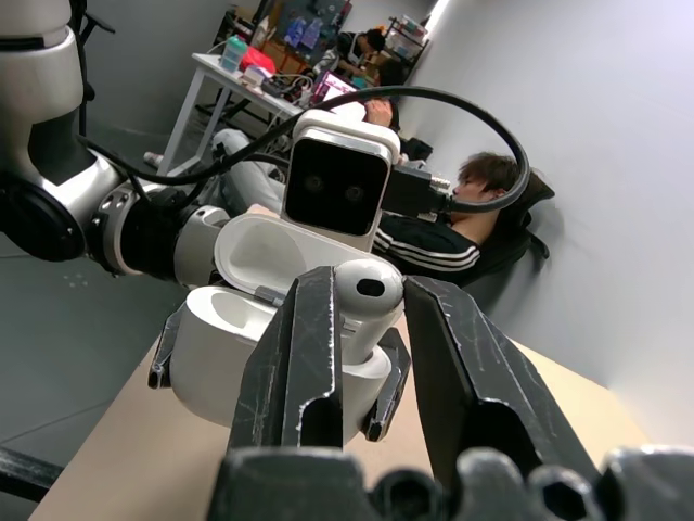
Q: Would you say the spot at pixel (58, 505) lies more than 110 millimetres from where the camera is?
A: yes
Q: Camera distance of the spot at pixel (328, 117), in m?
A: 0.178 metres
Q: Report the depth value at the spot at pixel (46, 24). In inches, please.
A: 8.6 inches
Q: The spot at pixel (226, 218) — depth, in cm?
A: 29.3 centimetres
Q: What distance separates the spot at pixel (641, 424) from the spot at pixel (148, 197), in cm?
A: 85.9 centimetres
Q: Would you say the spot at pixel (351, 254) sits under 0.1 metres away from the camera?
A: no
